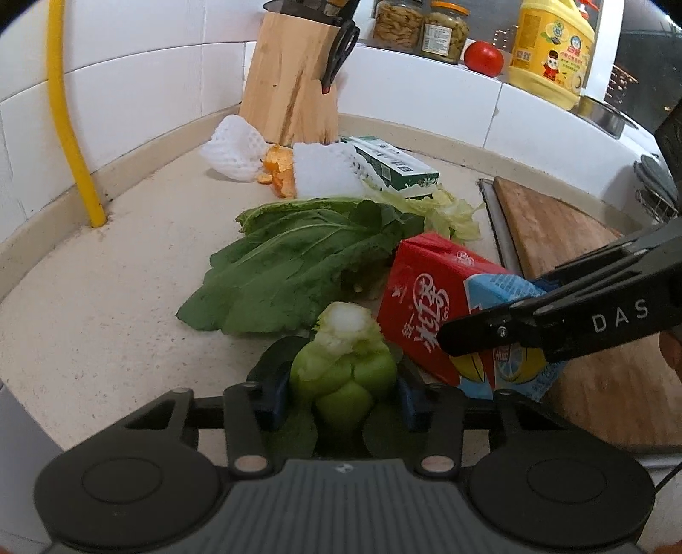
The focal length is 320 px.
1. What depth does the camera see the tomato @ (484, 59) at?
Around 375 millimeters.
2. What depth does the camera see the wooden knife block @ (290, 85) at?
Around 369 millimeters.
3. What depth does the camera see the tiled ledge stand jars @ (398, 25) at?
Around 378 millimeters.
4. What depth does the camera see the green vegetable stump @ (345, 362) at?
Around 114 millimeters.
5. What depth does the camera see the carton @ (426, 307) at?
Around 160 millimeters.
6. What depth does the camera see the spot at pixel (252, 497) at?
Around 48 millimeters.
